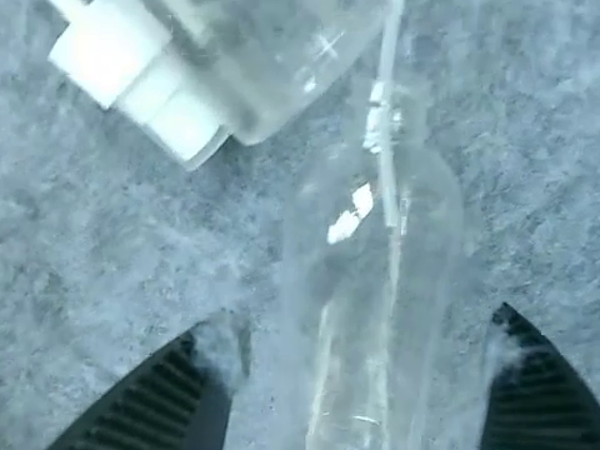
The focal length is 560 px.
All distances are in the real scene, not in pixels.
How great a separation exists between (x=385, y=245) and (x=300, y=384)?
0.055 m

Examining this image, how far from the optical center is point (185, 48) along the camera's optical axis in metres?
0.138

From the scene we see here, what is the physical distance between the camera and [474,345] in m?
0.171

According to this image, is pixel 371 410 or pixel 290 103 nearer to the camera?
pixel 290 103

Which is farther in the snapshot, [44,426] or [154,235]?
[44,426]

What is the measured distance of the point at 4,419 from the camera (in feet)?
0.616

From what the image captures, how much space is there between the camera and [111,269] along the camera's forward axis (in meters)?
0.164

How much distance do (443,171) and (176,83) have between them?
0.071m

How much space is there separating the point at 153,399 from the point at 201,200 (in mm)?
68

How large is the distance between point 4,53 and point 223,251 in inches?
2.97

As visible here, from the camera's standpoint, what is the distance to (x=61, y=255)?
0.533 feet

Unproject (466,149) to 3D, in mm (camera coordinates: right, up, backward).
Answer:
(43, 19, -147)

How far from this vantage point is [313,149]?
14.8 cm

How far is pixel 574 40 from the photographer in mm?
136

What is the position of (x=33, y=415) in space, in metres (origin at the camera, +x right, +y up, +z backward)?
(-0.090, -0.064, -0.187)

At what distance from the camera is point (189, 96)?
13.3 cm

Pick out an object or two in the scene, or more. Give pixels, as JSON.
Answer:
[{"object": "clear bottle", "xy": [381, 221]}]

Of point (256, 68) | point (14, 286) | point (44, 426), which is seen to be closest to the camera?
point (256, 68)
